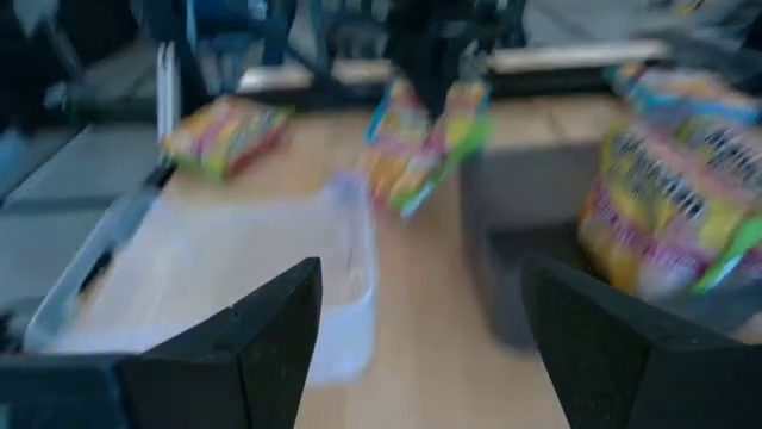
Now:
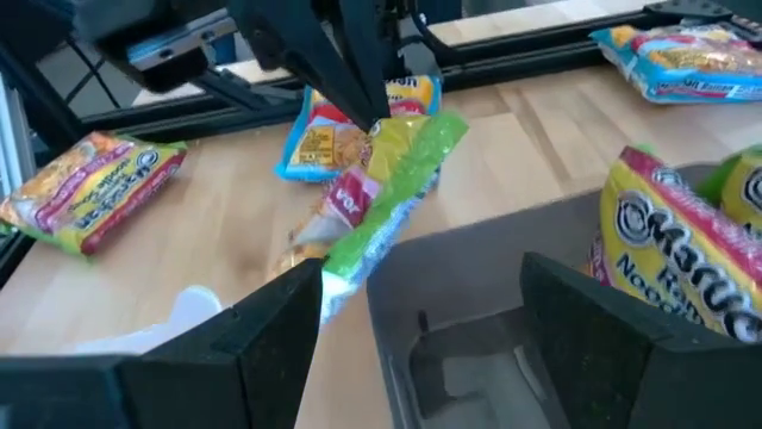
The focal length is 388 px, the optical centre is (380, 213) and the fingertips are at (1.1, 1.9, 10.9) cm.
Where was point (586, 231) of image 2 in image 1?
[590, 175]
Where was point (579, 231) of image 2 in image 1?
[585, 174]
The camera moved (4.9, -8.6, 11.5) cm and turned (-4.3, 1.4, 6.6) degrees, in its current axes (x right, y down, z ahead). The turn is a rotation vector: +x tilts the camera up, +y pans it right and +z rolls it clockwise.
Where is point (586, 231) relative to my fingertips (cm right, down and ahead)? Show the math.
Match in image 1: (590, 175)
Lens distortion: small
Corrected for the turn = (590, 175) rotated by (4.3, -1.4, -6.6) degrees = (573, 123)
Shift in y = 123 - 231 = -108 px
Pixels from centre = 123 - 213 = -90 px
Depth = (focal length * move down - pixels from centre * move ahead) / shift = (388 * (-8.6) - (-90) * 11.5) / (-108) = (-3336.8 - (-1035)) / (-108) = -2301.8 / (-108) = 21.3 cm
Right of the camera = (x - centre x) * depth / focal length = (586 - 380) * 21.3 / 388 = 11.3 cm
Down from the camera = (y - centre y) * depth / focal length = (231 - 213) * 21.3 / 388 = 1.0 cm
Offset = (right, down, depth) - fingertips = (11.3, 1.0, 21.3) - (1.1, 1.9, 10.9) = (10.2, -0.9, 10.4) cm
Between the fingers? no
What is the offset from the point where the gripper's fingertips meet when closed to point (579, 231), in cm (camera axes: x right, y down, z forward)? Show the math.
Match in image 1: (585, 174)
Lens distortion: small
Corrected for the turn = (585, 174) rotated by (4.3, -1.4, -6.6) degrees = (568, 122)
Shift in y = 122 - 231 = -109 px
Pixels from centre = 122 - 213 = -91 px
Depth = (focal length * move down - pixels from centre * move ahead) / shift = (388 * (-8.6) - (-91) * 11.5) / (-109) = (-3336.8 - (-1046.5)) / (-109) = -2290.3 / (-109) = 21.0 cm
Right of the camera = (x - centre x) * depth / focal length = (579 - 380) * 21.0 / 388 = 10.8 cm
Down from the camera = (y - centre y) * depth / focal length = (231 - 213) * 21.0 / 388 = 1.0 cm
Offset = (right, down, depth) - fingertips = (10.8, 1.0, 21.0) - (1.1, 1.9, 10.9) = (9.7, -0.9, 10.1) cm
Between the fingers? no
